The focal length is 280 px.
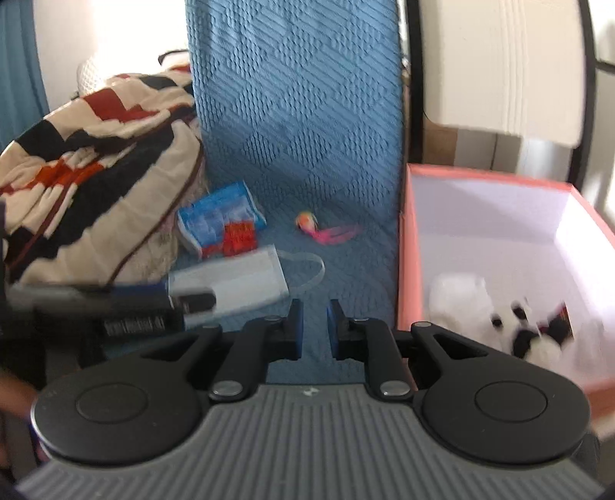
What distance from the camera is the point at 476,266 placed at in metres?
0.382

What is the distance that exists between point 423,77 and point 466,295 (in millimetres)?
304

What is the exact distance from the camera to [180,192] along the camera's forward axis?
0.472m

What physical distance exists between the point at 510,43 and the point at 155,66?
154.1 cm

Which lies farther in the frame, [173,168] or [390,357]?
[173,168]

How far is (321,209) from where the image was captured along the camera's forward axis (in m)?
0.504

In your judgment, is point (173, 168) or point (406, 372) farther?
point (173, 168)

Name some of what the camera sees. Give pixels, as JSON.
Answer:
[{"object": "pink box", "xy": [409, 269]}]

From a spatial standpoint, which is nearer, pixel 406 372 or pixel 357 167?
pixel 406 372

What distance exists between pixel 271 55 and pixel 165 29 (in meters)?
1.248

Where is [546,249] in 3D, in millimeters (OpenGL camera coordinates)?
(411, -22, -380)

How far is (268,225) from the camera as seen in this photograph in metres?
0.524

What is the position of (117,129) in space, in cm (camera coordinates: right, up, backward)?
(-43.2, 23.8, -49.4)

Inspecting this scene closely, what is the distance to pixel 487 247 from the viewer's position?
41.0 centimetres

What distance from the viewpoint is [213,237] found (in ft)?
1.597

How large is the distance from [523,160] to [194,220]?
1.004m

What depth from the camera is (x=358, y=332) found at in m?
0.093

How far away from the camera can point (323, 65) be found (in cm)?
37.0
